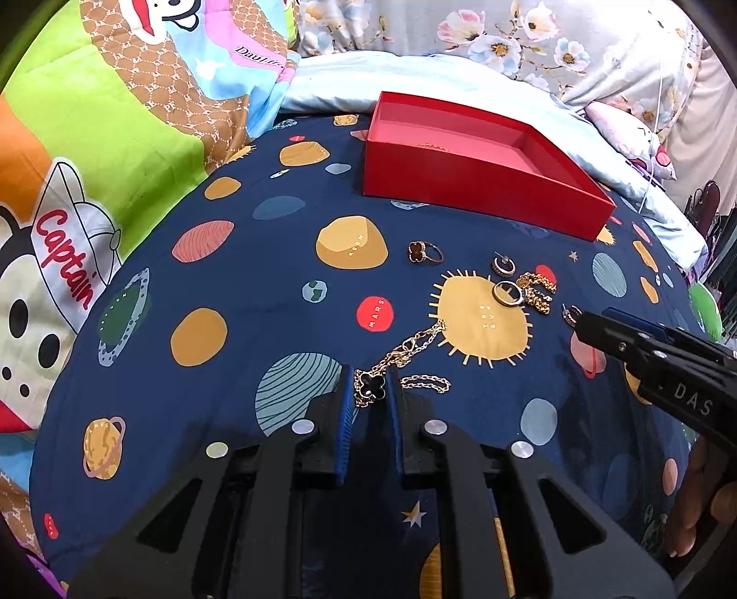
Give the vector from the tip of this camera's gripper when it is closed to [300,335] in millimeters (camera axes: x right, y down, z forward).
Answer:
(-34, -17, 7)

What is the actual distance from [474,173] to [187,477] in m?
0.233

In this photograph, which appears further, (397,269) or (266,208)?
(266,208)

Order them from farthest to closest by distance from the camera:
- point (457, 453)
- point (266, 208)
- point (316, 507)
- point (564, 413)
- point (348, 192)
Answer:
point (348, 192)
point (266, 208)
point (564, 413)
point (316, 507)
point (457, 453)

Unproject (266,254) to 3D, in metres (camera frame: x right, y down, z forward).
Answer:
(-0.064, -0.028, 0.170)

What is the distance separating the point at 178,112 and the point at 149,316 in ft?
0.818

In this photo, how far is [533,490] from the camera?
0.047 m

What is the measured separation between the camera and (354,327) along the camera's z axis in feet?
0.471

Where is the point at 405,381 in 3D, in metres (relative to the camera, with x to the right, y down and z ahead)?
(0.017, 0.038, 0.128)

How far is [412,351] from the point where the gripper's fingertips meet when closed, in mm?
25

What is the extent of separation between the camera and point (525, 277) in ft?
0.587

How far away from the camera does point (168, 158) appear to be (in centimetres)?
18.5

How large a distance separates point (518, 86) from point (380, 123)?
917 mm

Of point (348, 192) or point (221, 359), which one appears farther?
point (348, 192)

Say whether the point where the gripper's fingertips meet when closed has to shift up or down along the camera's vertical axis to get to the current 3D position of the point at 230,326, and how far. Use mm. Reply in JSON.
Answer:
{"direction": "up", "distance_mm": 21}

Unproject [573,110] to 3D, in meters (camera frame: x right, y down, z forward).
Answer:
(0.877, -0.809, 0.769)

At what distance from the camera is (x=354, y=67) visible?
0.567 meters

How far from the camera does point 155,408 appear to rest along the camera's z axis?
0.103 m

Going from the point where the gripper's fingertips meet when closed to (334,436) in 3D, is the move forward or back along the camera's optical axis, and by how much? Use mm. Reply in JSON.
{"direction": "back", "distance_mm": 59}

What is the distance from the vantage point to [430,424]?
7.7cm

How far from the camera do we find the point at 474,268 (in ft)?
0.592

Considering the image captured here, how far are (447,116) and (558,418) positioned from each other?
1.324ft

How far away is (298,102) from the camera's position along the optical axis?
0.346 meters

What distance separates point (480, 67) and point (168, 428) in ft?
4.241

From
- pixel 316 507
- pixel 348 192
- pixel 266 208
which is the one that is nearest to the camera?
pixel 316 507

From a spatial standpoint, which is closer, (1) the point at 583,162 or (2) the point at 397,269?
(2) the point at 397,269

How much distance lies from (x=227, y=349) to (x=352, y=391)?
0.071 m
